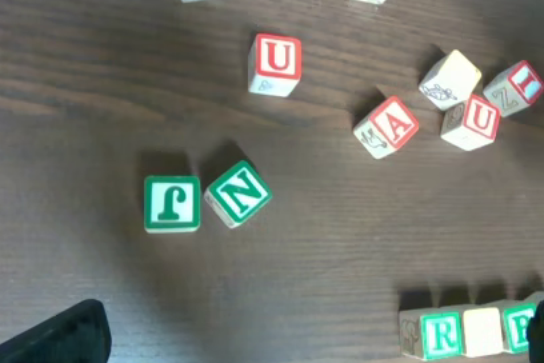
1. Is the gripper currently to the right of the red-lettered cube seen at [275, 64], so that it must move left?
yes
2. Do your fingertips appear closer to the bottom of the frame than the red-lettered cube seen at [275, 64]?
yes
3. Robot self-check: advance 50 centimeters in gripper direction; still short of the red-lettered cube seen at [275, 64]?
no
